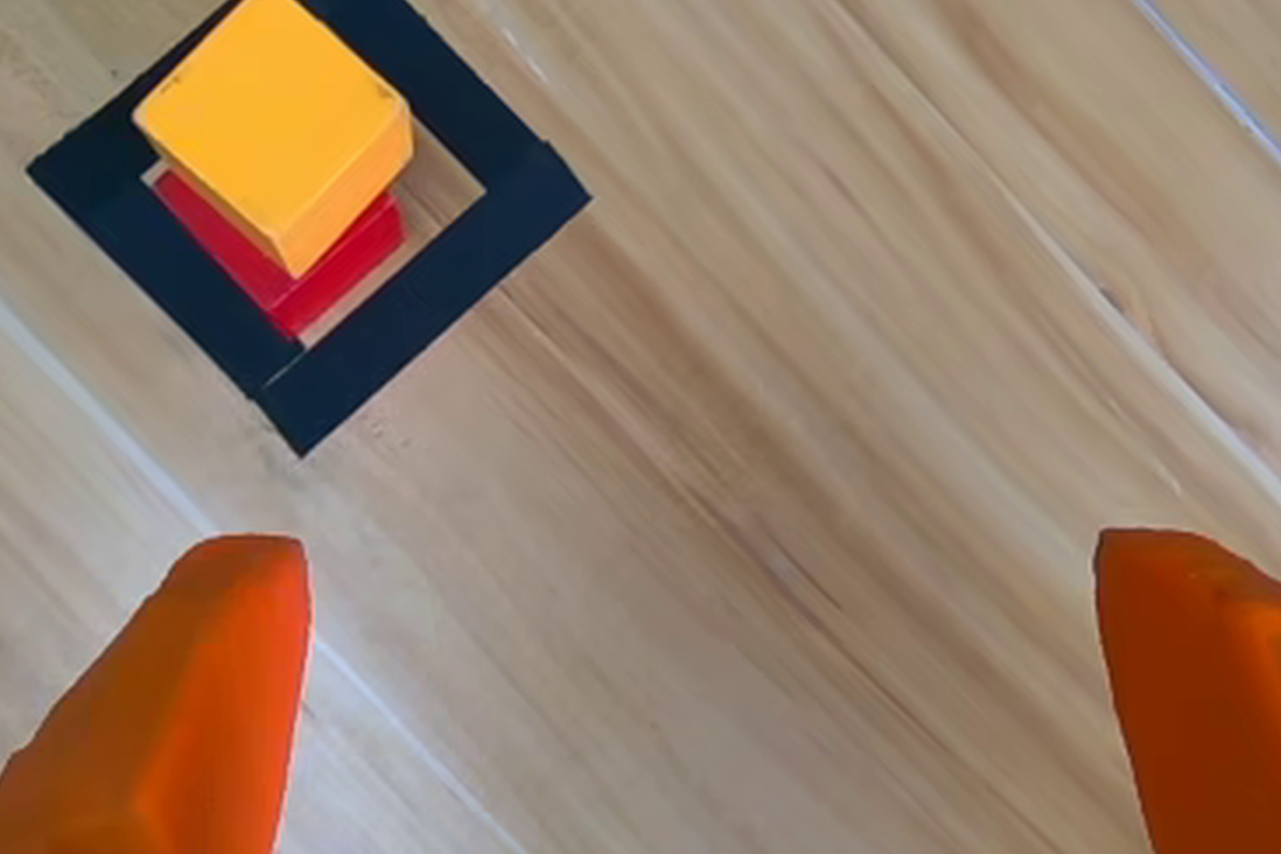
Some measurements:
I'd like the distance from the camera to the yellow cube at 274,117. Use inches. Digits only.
10.8
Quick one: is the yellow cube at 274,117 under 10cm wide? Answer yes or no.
yes
